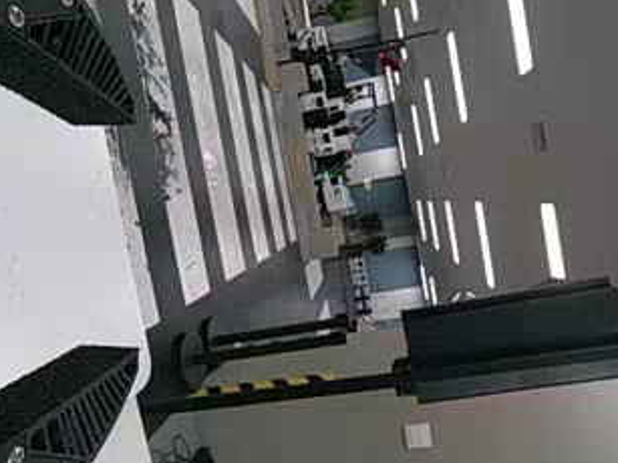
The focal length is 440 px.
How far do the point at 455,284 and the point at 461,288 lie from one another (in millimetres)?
863

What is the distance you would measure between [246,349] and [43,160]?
1.98m

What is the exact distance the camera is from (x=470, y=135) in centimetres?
617.7

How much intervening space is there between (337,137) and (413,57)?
2322 millimetres

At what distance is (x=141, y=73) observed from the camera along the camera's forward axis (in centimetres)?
245.1

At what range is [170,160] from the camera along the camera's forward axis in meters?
2.64

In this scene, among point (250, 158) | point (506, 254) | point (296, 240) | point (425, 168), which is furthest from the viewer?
point (425, 168)

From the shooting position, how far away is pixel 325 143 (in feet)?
30.88

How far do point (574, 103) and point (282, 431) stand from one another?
299.0cm

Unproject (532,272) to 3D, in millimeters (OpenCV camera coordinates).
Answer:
(2322, 432, 4602)

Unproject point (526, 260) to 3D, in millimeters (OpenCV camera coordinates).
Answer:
(2320, 314, 4726)

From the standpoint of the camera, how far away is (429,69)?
8.08 metres

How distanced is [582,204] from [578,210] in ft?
0.32

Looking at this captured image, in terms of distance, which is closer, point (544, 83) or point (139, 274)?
point (139, 274)

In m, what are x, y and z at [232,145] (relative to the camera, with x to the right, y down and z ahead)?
(-0.707, -0.786, 4.006)

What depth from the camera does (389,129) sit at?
14.96 meters

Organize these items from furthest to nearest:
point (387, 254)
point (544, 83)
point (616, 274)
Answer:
point (387, 254) > point (544, 83) > point (616, 274)

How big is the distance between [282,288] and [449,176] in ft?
14.36

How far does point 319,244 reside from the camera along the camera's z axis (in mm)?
6948

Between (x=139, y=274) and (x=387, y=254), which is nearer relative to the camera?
(x=139, y=274)

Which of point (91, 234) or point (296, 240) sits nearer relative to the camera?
point (91, 234)

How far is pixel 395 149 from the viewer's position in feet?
49.11

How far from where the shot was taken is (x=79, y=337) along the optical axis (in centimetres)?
51.8
